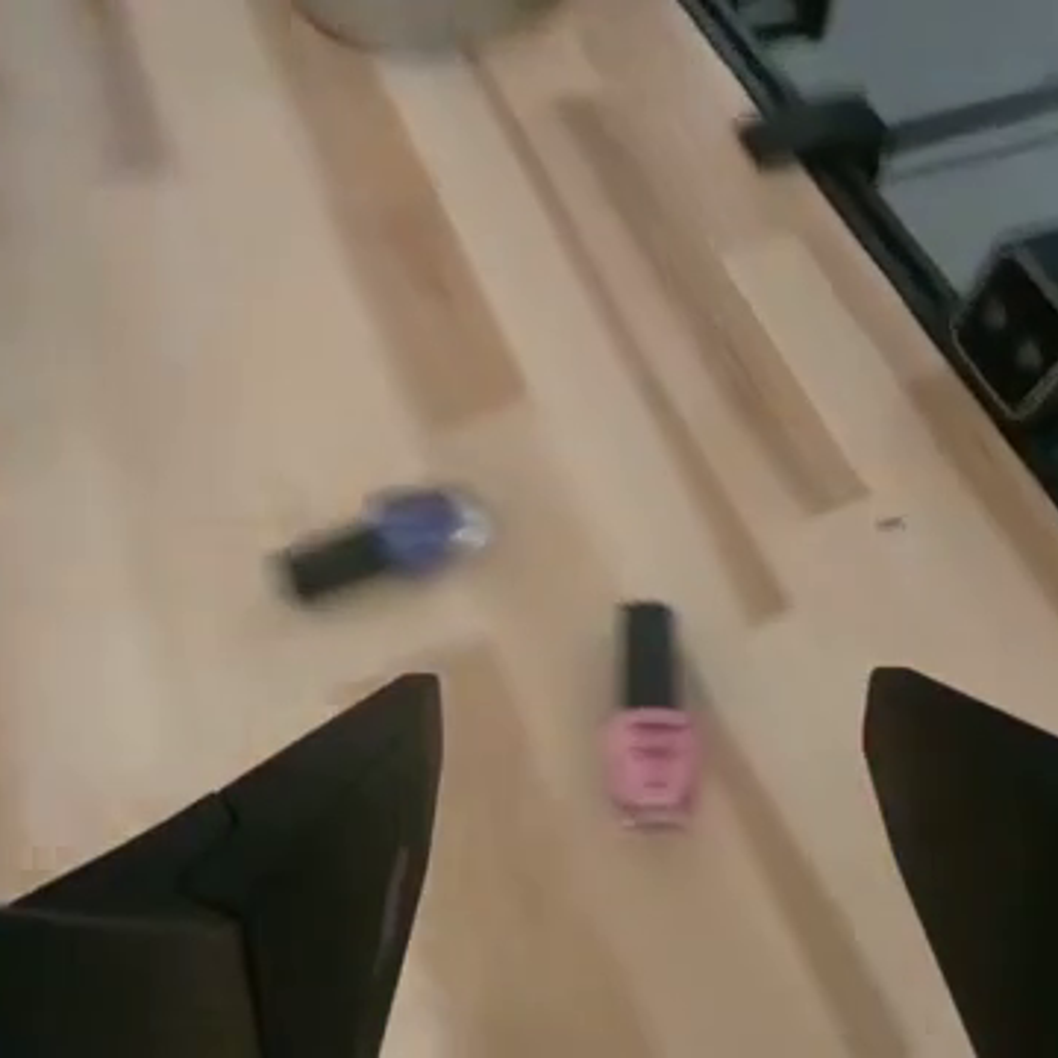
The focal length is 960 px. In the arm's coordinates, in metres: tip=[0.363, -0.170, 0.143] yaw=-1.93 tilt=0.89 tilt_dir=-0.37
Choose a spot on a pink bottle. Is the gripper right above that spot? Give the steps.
Pink bottle: at (648, 742)
Where the gripper would land: (617, 933)
Error right in the image ≈ 0.009 m
Error up in the image ≈ 0.047 m
Image right, in the arm's axes = (cos(yaw), sin(yaw)) = (cos(-1.93), sin(-1.93)) = (-0.352, -0.936)
Image up, in the arm's axes = (-sin(yaw), cos(yaw)) = (0.936, -0.352)
Move = error right · image right + error up · image up = 0.009 · (-0.352, -0.936) + 0.047 · (0.936, -0.352) = (0.041, -0.025) m
New position = tip + move = (0.363, -0.170) + (0.041, -0.025) = (0.404, -0.195) m
Distance to move = √(0.041² + (-0.025)²) = 0.048 m
Lined up (within 0.02 m)? 0.048 ≥ 0.02, so no
